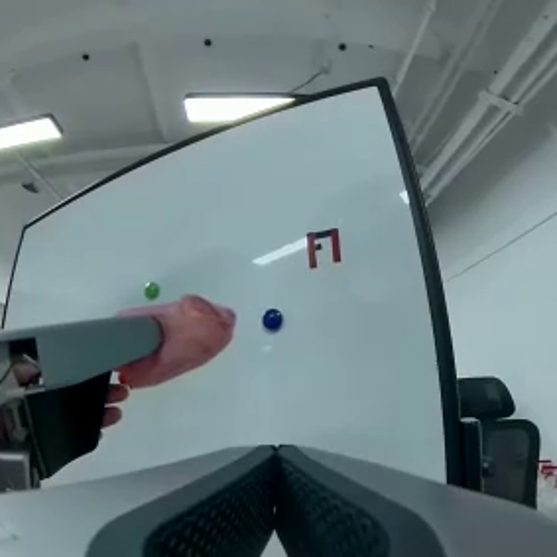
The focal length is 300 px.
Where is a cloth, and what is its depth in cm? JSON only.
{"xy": [176, 339], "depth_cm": 18.2}
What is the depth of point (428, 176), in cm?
222.6
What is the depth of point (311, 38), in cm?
193.2
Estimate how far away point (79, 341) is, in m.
0.140
